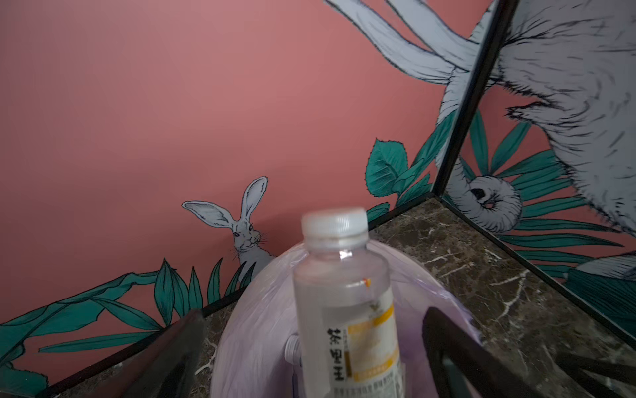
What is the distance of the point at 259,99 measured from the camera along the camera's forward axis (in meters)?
0.387

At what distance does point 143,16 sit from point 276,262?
330 millimetres

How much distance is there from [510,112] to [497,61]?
0.119 meters

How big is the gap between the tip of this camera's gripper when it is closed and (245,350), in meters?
0.246

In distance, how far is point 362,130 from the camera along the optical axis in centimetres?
53.0

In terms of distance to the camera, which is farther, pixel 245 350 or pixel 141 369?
pixel 245 350

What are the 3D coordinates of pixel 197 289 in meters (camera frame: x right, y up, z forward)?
(-0.274, -0.218, 0.539)

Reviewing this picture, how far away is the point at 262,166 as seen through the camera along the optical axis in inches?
17.94

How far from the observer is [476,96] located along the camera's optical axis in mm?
596

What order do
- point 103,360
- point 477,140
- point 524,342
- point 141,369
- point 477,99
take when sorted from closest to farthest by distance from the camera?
point 141,369, point 524,342, point 103,360, point 477,99, point 477,140

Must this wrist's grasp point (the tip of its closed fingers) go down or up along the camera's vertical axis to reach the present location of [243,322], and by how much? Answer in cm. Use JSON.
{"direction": "down", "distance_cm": 9.5}

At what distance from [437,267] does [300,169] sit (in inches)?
17.17

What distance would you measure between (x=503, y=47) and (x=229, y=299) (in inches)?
35.08

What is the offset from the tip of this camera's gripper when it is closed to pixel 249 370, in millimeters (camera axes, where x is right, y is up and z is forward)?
(-79, -161, 190)

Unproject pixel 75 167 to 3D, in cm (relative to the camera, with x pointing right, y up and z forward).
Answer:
(-33.4, 3.2, 31.4)

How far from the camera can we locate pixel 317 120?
0.460 meters

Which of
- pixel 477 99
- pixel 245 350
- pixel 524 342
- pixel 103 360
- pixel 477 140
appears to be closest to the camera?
pixel 245 350

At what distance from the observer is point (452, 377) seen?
8.0cm

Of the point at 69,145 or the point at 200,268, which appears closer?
the point at 69,145

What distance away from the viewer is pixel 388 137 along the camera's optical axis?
580 millimetres

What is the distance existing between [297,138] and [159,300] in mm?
456

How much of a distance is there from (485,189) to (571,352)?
38.4cm

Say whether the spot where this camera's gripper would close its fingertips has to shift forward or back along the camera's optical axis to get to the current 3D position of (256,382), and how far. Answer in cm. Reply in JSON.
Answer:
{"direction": "forward", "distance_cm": 19.6}

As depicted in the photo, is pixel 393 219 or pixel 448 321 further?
pixel 393 219

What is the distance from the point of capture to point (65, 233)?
0.349 metres

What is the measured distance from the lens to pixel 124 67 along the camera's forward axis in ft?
0.941

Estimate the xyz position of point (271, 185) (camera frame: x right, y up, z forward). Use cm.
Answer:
(-8.8, 1.4, 48.9)
